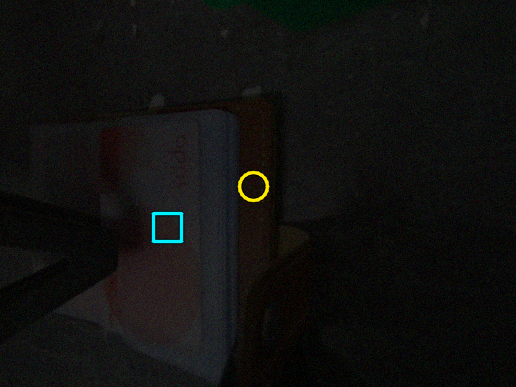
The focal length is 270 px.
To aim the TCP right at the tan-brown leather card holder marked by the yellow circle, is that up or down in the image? up
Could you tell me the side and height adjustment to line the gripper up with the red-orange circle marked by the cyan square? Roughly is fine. left: 4 cm / up: 2 cm
